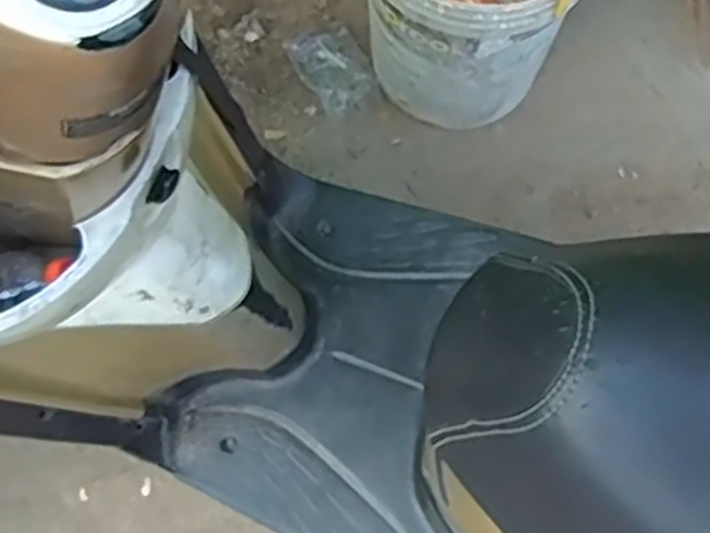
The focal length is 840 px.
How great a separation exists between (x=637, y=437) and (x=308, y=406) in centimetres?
52.0

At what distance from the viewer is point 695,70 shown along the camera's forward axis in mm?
1300

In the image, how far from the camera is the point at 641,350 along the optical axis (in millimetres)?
480

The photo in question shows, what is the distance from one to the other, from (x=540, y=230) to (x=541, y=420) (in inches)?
32.15

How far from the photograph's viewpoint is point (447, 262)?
966 millimetres

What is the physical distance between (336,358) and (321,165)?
42.2cm

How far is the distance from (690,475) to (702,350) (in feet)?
0.24

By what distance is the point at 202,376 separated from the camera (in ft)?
3.13

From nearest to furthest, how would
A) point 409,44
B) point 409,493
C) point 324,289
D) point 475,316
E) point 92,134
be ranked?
point 92,134, point 475,316, point 409,493, point 324,289, point 409,44

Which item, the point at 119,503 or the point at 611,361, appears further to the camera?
the point at 119,503

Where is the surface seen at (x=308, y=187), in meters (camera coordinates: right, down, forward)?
(-0.057, -0.097, 1.033)

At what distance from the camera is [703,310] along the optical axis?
0.50 metres

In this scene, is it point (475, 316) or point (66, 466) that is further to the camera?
point (66, 466)

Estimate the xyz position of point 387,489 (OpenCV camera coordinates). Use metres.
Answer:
(0.035, 0.241, 0.901)

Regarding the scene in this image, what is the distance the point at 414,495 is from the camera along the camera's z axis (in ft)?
2.93

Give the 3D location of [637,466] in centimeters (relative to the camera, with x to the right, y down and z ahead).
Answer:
(16.5, 11.7, 48.5)

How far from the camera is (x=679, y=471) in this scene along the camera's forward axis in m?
0.48

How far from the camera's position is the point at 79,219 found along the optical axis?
51.0 cm

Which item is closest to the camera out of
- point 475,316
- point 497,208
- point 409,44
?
point 475,316

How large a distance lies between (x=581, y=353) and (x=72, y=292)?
0.31 metres

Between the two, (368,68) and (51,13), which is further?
(368,68)

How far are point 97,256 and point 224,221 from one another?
236 millimetres

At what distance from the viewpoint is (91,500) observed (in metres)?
1.18
